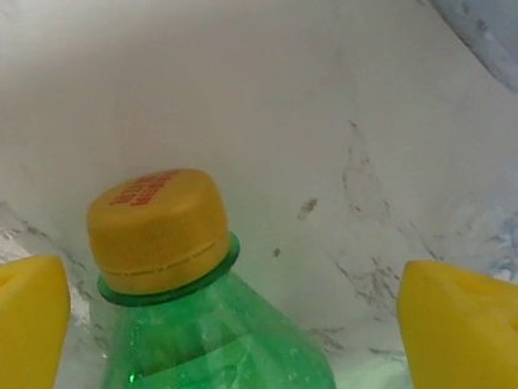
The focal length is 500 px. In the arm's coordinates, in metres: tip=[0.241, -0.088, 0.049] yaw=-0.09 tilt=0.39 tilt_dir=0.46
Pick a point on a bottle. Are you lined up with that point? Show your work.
Bottle: at (205, 360)
Where the gripper would land: (219, 258)
Offset right in the picture ≈ -0.005 m
Offset up in the picture ≈ -0.021 m
Picture right, in the arm's axes = (cos(yaw), sin(yaw)) = (cos(-0.09), sin(-0.09)) = (0.996, -0.090)
Picture up, in the arm's axes = (-sin(yaw), cos(yaw)) = (0.090, 0.996)
Move = offset right * picture right + offset up * picture up = -0.005 * (0.996, -0.090) + (-0.021) * (0.090, 0.996) = (-0.007, -0.020) m
New position = tip + move = (0.241, -0.088) + (-0.007, -0.020) = (0.234, -0.108) m
Length of the move = sqrt((-0.007)^2 + (-0.020)^2) = 0.021 m
Lined up (within 0.02 m)? 0.021 >= 0.02, so no
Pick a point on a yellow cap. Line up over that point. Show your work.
Yellow cap: at (160, 236)
Where the gripper would land: (219, 258)
Offset right in the picture ≈ -0.013 m
Offset up in the picture ≈ 0.007 m
Picture right, in the arm's axes = (cos(yaw), sin(yaw)) = (cos(-0.09), sin(-0.09)) = (0.996, -0.090)
Picture up, in the arm's axes = (-sin(yaw), cos(yaw)) = (0.090, 0.996)
Move = offset right * picture right + offset up * picture up = -0.013 * (0.996, -0.090) + 0.007 * (0.090, 0.996) = (-0.012, 0.008) m
New position = tip + move = (0.241, -0.088) + (-0.012, 0.008) = (0.229, -0.080) m
Length of the move = sqrt((-0.012)^2 + 0.008^2) = 0.014 m
Lined up to begin with (within 0.02 m)? 0.014 < 0.02, so yes
